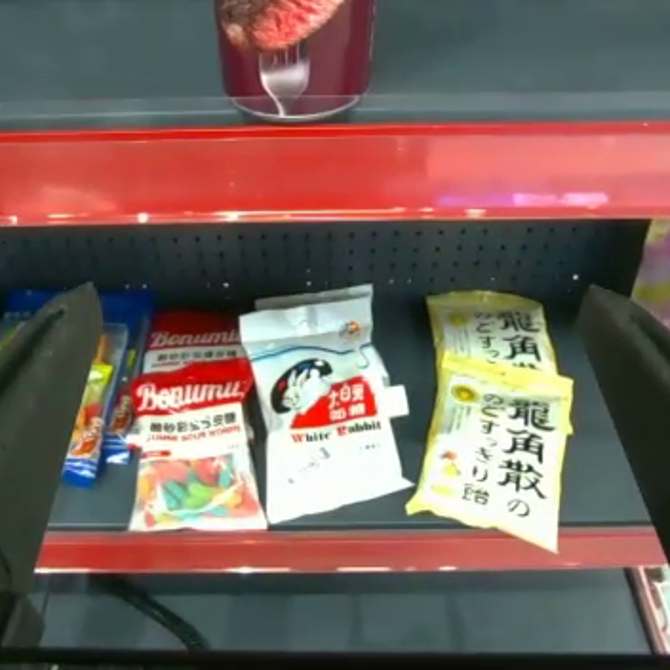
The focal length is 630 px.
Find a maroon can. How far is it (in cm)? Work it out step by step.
Pixel: (297, 29)
Endpoints: (221, 53), (370, 53)
Span in the image = 370 − 221 = 149 px
True span ≈ 5.9 cm
Distance from the camera = focal length × true span ÷ span in the image = 630 × 5.9 ÷ 149 = 24.9 cm
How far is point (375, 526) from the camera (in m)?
0.574
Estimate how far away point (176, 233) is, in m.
0.695
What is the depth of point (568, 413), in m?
0.629
